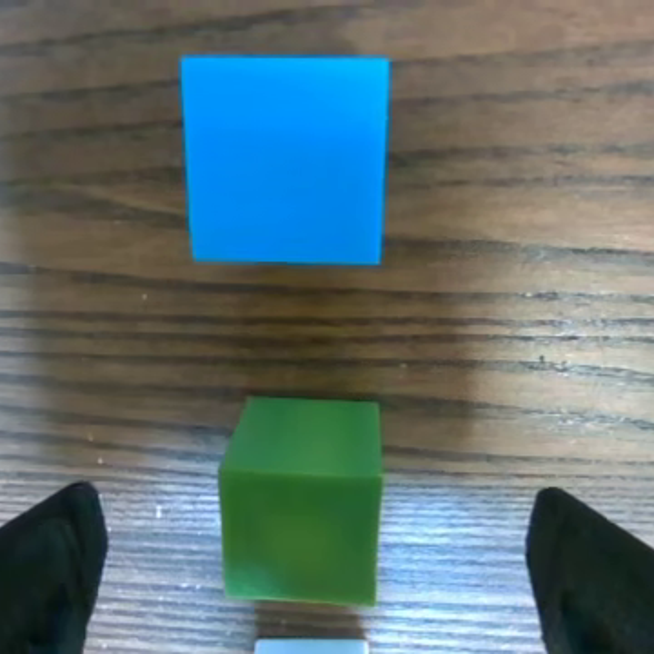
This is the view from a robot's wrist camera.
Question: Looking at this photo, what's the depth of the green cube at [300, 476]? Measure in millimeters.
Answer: 92mm.

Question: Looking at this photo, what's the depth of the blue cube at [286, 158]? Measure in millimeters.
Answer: 75mm.

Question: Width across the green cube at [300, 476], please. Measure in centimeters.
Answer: 2.6cm.

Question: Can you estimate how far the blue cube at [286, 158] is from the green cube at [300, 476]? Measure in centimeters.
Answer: 4.8cm.

